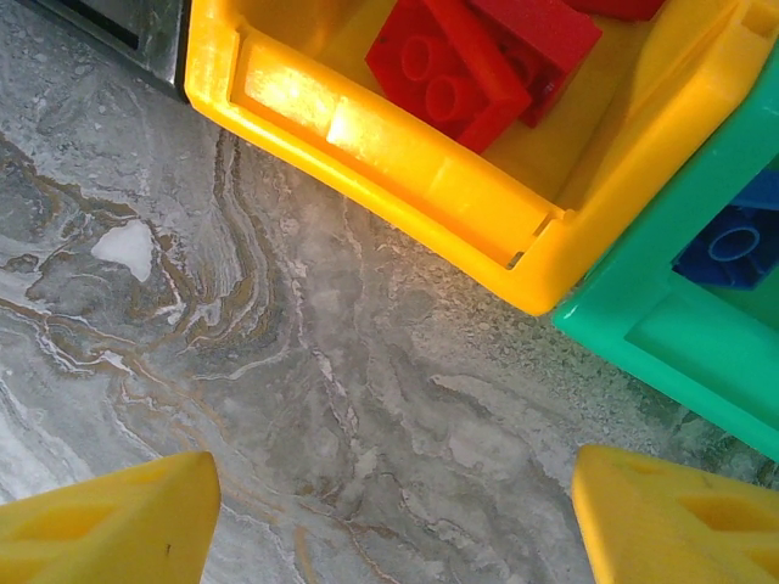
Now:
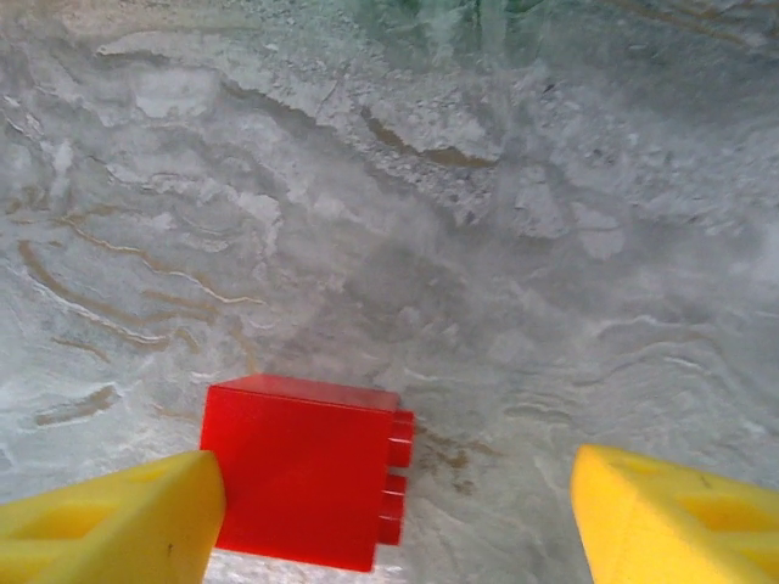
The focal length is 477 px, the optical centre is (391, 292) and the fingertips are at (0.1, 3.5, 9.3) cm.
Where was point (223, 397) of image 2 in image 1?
out of view
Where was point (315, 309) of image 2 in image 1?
out of view
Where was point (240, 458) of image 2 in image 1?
out of view
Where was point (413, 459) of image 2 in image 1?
out of view
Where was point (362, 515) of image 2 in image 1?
out of view
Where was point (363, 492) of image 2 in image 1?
out of view
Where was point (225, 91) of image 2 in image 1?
[530, 469]
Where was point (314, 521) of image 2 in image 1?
out of view
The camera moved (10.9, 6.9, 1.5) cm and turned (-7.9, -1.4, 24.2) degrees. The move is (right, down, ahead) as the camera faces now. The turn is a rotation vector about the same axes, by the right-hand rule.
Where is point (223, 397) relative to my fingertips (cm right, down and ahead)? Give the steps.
Same point in image 1: out of view, so can't triangulate
Depth ≈ 9.5 cm
Right of the camera = (x − centre x) × depth / focal length = (223 − 391) × 9.5 / 477 = -3.3 cm
Down from the camera = (y − centre y) × depth / focal length = (397 − 292) × 9.5 / 477 = 2.1 cm
From the fingertips = (right, down, depth) − fingertips = (-3.3, 2.1, 9.5) − (0.1, 3.5, 9.3) = (-3.4, -1.4, 0.2) cm
Between the fingers? maybe
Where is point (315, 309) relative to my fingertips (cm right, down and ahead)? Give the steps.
Same point in image 1: out of view, so can't triangulate
Depth ≈ 12.8 cm
Right of the camera = (x − centre x) × depth / focal length = (315 − 391) × 12.8 / 477 = -2.0 cm
Down from the camera = (y − centre y) × depth / focal length = (309 − 292) × 12.8 / 477 = 0.5 cm
From the fingertips = (right, down, depth) − fingertips = (-2.0, 0.5, 12.8) − (0.1, 3.5, 9.3) = (-2.1, -3.0, 3.5) cm
Between the fingers? no
